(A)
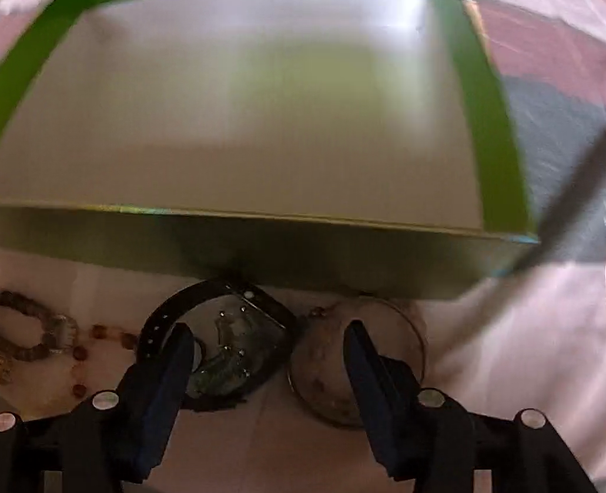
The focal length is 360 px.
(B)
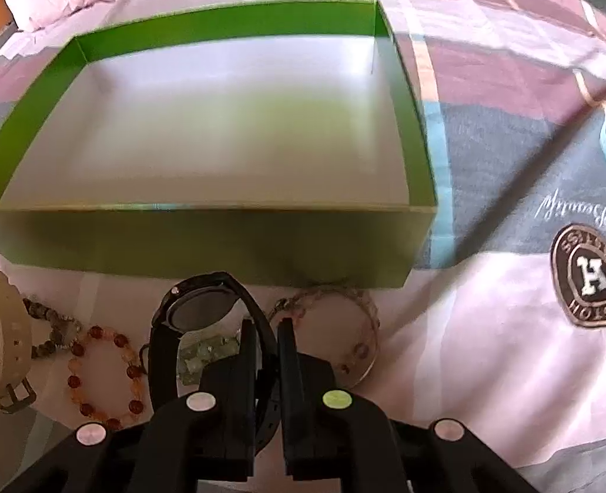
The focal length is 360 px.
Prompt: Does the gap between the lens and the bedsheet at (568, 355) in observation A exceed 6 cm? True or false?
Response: true

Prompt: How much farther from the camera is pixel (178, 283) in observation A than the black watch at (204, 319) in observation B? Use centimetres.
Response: 2.3 cm

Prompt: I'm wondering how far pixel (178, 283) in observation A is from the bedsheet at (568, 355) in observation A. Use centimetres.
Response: 20.5 cm

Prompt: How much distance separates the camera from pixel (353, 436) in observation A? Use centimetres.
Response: 14.1 cm

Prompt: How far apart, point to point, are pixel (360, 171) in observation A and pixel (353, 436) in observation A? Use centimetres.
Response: 12.9 cm

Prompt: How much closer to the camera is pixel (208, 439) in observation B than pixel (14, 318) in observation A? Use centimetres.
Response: 9.4 cm

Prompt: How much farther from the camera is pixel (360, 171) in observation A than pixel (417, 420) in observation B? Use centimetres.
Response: 2.6 cm

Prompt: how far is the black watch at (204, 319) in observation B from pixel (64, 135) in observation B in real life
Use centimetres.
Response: 24.3 cm

